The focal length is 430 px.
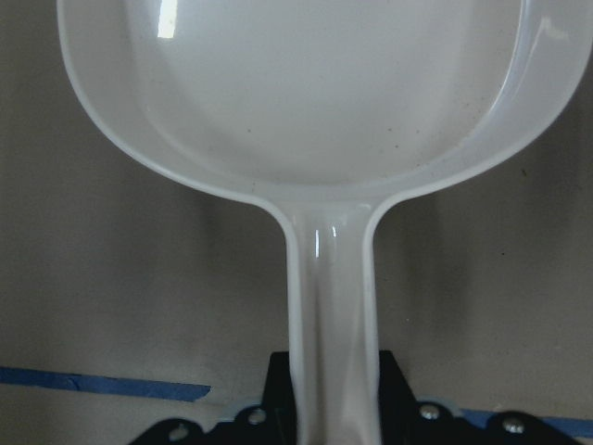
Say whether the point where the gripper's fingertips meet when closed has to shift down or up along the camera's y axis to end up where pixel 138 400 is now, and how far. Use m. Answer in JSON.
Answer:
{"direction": "down", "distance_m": 0.045}

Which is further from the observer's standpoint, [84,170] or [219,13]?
[84,170]

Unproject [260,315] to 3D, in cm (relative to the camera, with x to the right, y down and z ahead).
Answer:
(-2.3, 5.4, 24.1)

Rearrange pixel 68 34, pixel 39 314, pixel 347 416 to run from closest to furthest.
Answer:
pixel 347 416
pixel 68 34
pixel 39 314

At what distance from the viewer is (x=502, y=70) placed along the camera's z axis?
20.0cm

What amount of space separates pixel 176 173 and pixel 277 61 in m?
0.081

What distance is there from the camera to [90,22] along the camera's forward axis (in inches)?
7.35

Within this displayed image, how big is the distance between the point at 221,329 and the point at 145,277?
0.173 ft

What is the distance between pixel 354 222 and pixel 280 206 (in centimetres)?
2.7

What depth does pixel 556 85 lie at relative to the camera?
17.4cm

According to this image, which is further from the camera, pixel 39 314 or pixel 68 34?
pixel 39 314

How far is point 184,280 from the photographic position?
0.800ft

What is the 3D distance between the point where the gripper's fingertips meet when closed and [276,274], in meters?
0.089

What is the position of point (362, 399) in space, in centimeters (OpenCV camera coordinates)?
(2.0, 5.9, 14.0)

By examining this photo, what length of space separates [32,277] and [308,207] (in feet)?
0.629

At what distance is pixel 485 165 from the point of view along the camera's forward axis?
0.159 meters

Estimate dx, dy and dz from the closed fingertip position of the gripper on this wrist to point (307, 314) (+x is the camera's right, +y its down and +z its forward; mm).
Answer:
(-9, -28, -14)

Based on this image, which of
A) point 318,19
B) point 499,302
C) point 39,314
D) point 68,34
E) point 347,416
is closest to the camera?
point 347,416

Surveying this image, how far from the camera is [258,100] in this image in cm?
21.3

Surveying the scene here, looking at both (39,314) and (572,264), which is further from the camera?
(39,314)

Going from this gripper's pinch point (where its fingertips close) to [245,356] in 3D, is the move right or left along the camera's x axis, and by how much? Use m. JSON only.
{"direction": "left", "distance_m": 0.043}

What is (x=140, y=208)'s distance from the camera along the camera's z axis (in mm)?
245

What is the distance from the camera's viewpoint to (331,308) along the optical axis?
147mm

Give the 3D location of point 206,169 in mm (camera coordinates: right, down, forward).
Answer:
(-45, -24, 201)

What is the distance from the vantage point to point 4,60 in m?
0.248

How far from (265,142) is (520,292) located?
0.157m

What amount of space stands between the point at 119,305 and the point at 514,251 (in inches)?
8.77
